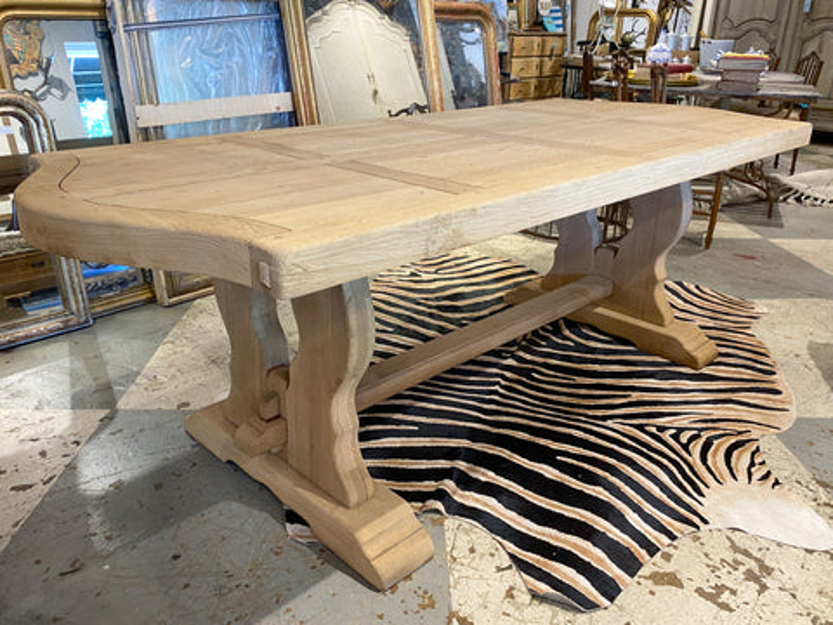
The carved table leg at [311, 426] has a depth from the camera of 2.1 m.
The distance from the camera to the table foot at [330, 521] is 2.1 m.
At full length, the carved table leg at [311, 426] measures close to 0.8 m.
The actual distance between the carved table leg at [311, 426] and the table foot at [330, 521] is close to 0.2 m.
